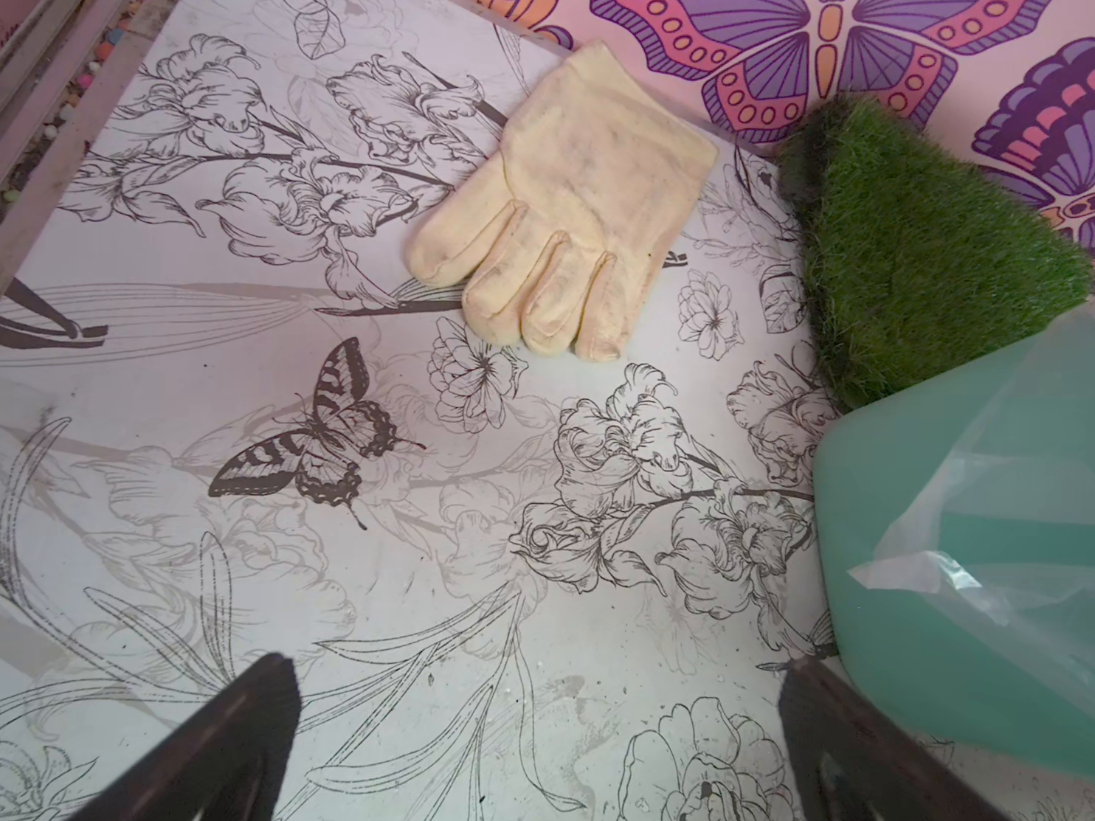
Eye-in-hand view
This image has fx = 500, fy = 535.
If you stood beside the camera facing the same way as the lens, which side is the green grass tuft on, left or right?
right
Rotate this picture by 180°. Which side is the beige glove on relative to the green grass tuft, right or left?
right
